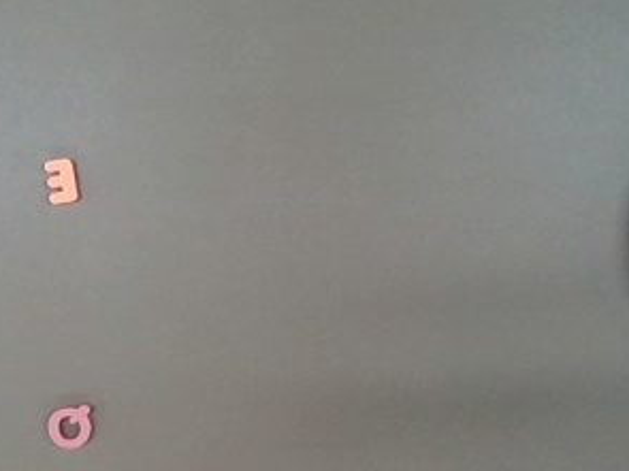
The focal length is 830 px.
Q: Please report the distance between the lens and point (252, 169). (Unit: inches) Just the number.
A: 24.3
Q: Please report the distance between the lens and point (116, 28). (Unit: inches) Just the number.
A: 23.6
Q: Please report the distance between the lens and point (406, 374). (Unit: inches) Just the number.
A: 25.1
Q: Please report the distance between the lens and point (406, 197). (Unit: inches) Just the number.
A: 24.8
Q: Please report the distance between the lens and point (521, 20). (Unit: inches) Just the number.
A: 24.9
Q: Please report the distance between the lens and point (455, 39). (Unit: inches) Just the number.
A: 24.8
